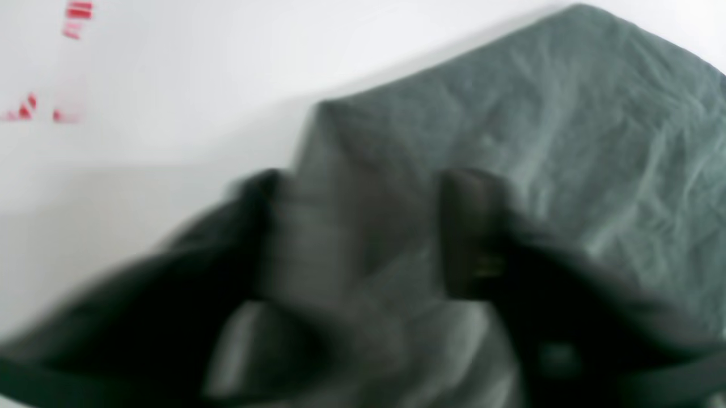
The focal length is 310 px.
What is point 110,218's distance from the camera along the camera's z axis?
0.346 feet

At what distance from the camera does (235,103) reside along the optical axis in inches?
4.56

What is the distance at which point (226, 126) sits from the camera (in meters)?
0.115

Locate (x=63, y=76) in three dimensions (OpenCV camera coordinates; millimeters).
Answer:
(-106, -46, 105)

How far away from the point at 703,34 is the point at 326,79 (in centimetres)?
22.7

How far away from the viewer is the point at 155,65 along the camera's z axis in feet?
0.361

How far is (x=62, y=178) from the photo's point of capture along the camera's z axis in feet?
0.340

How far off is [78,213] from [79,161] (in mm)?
18

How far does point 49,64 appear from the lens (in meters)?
0.104

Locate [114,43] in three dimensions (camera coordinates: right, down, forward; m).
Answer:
(-0.091, -0.058, 0.108)

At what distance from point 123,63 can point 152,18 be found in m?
0.019

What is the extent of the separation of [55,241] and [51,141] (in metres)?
0.034

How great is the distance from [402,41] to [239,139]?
0.081 m

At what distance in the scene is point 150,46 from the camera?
0.361 feet

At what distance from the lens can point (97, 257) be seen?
0.343 ft

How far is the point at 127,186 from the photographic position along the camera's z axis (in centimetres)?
10.7

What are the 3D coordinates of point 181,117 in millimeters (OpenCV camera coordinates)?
(-68, -33, 112)

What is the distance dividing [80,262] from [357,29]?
0.441 ft
